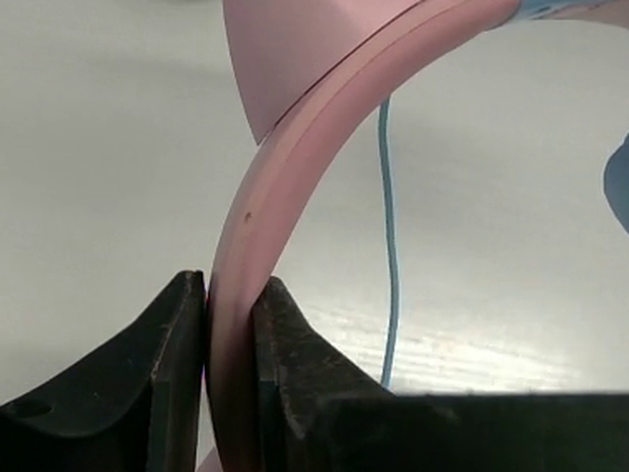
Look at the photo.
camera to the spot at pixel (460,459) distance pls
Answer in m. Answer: The spot at pixel (460,459) lies at roughly 0.033 metres from the camera.
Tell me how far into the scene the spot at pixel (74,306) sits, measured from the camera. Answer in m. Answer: Looking through the camera, the spot at pixel (74,306) is about 0.317 metres away.
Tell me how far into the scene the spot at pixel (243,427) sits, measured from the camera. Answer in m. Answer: The photo places the spot at pixel (243,427) at a depth of 0.125 metres.
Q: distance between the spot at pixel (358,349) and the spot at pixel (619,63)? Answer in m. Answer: The Euclidean distance from the spot at pixel (358,349) to the spot at pixel (619,63) measures 0.269 metres.
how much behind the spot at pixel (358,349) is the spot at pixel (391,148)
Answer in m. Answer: Behind the spot at pixel (358,349), at a greater camera distance, sits the spot at pixel (391,148), by 0.051 metres.
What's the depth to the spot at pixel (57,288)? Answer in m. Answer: The photo places the spot at pixel (57,288) at a depth of 0.319 metres.
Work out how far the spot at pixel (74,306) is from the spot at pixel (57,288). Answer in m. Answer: The Euclidean distance from the spot at pixel (74,306) to the spot at pixel (57,288) measures 0.013 metres.
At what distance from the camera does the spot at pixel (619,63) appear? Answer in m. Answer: The camera is separated from the spot at pixel (619,63) by 0.442 metres.
